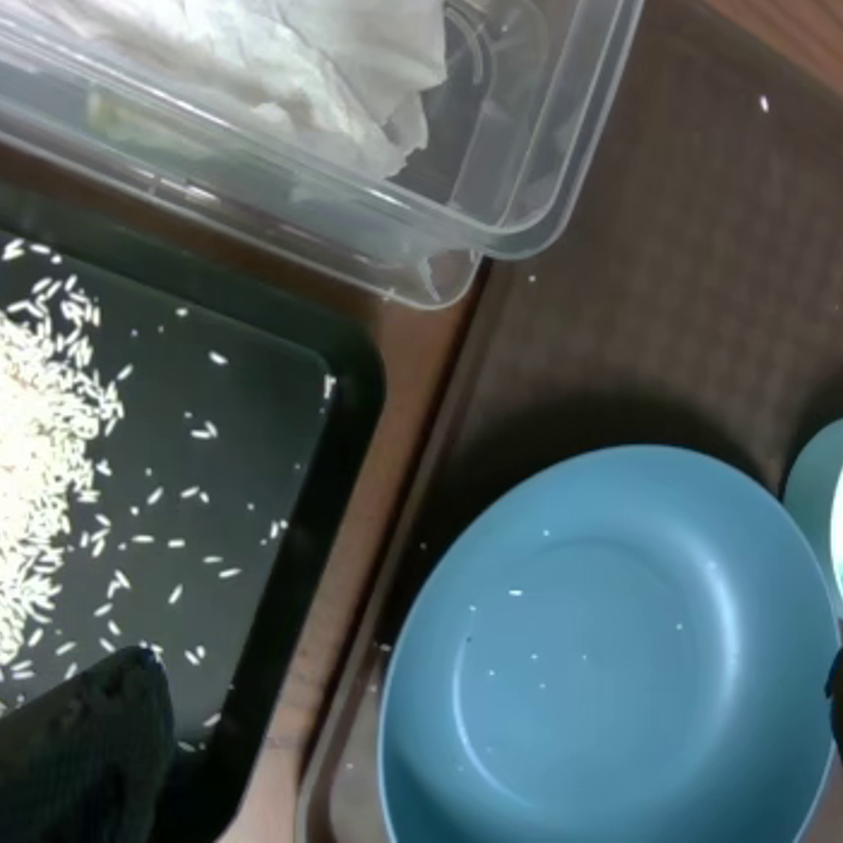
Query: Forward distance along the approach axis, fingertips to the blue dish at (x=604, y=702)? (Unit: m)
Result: 0.176 m
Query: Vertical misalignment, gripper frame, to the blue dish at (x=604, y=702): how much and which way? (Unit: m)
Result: down: 0.187 m
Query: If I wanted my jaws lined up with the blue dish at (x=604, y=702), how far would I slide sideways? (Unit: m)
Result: right: 0.047 m
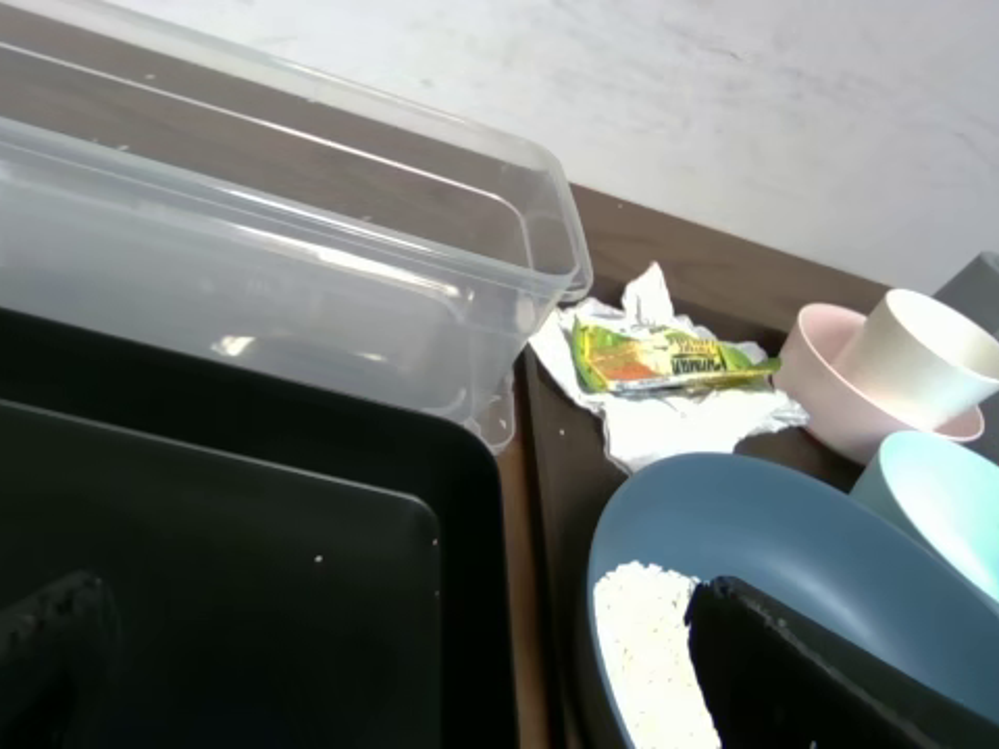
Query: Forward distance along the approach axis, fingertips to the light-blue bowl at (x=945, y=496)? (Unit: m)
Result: 0.233 m
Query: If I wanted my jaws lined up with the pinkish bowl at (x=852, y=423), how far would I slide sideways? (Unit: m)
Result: right: 0.260 m
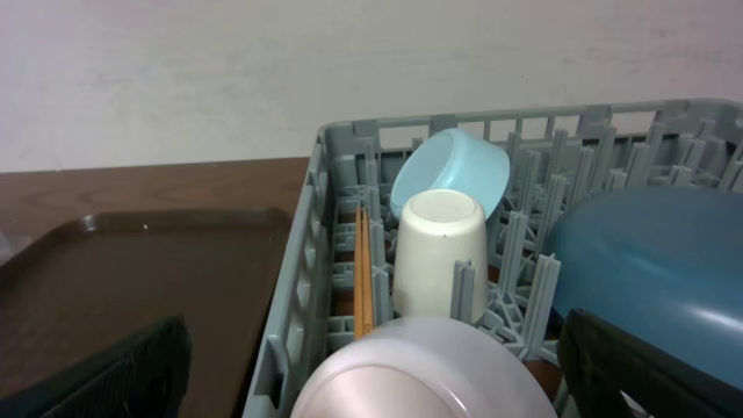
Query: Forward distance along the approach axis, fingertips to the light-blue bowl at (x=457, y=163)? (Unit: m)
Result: 0.220 m
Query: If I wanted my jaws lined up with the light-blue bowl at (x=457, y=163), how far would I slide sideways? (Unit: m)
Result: right: 0.071 m
